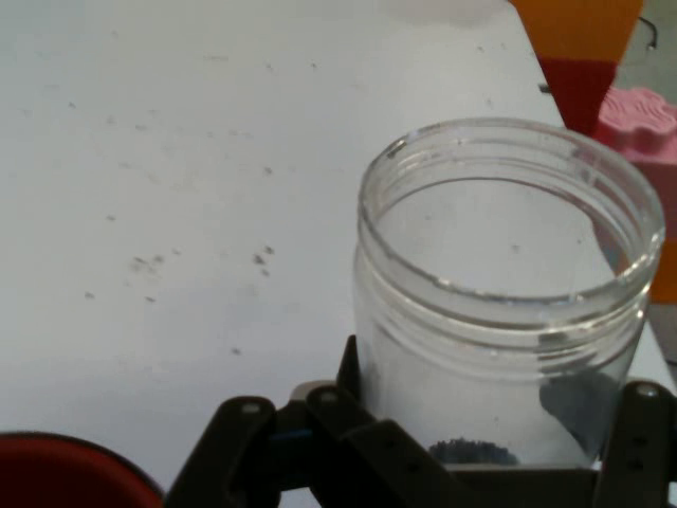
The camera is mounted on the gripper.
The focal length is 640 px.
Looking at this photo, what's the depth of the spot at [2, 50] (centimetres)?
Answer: about 57.7 cm
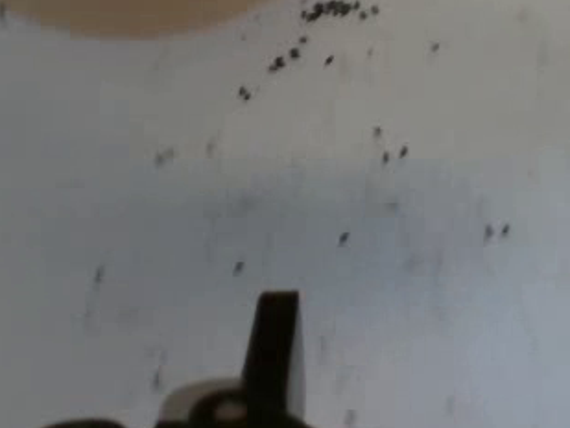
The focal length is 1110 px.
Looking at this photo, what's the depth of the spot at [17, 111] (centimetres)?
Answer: about 36.6 cm
